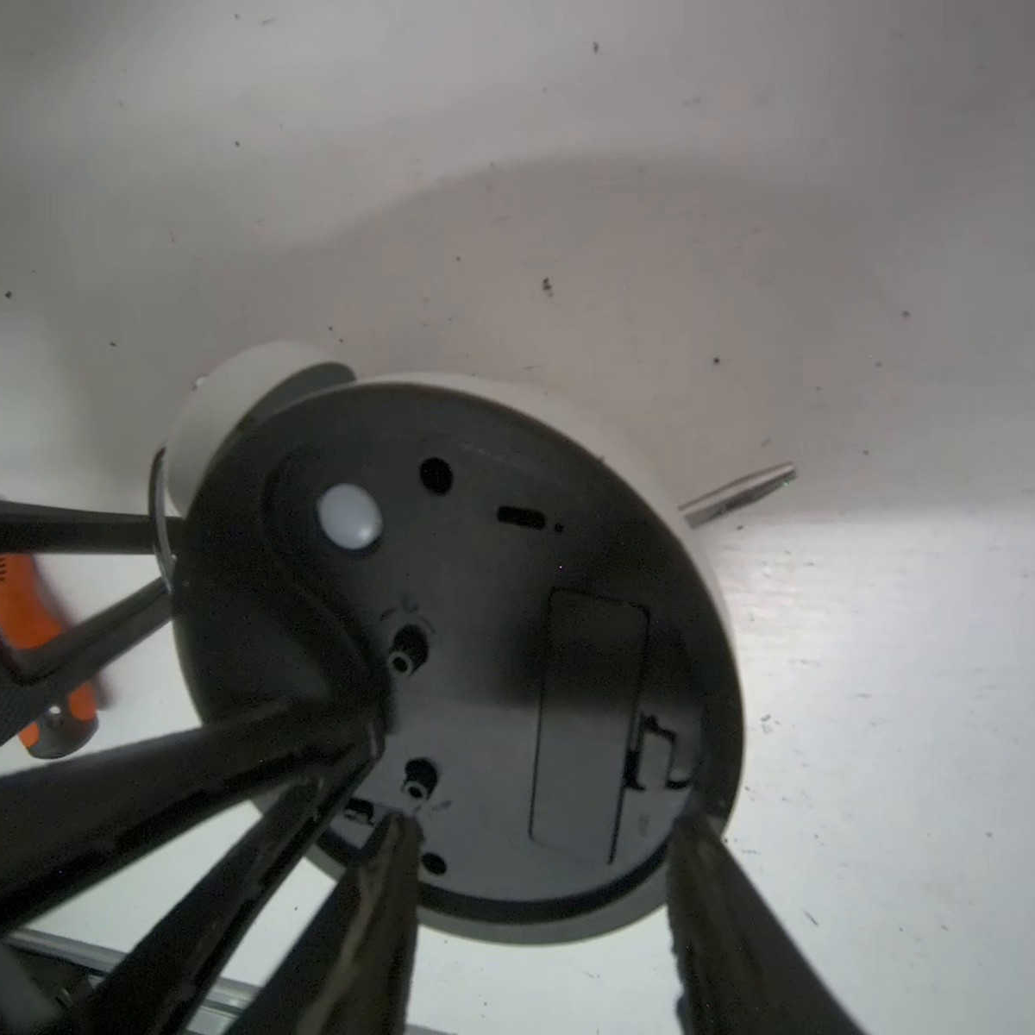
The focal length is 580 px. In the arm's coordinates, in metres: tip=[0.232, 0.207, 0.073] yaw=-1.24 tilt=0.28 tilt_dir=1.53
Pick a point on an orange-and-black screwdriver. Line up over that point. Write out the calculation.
Orange-and-black screwdriver: pixel (6, 580)
Going straight down, the gripper lands at: (603, 618)
Offset right in the image ≈ -0.207 m
Offset up in the image ≈ -0.012 m (as if seen from straight overhead; perspective puts the point's pixel above the landing spot)
Image right, in the arm's axes = (cos(yaw), sin(yaw)) = (cos(-1.24), sin(-1.24)) = (0.325, -0.946)
Image up, in the arm's axes = (-sin(yaw), cos(yaw)) = (0.946, 0.325)
Move = offset right × image right + offset up × image up = -0.207 × (0.325, -0.946) + (-0.012) × (0.946, 0.325) = (-0.079, 0.192) m
Goal = tip + move = (0.232, 0.207) + (-0.079, 0.192) = (0.153, 0.399) m
Length of the move = √((-0.079)² + 0.192²) = 0.208 m
Lined up before moving (within 0.02 m)? 0.208 ≥ 0.02, so no
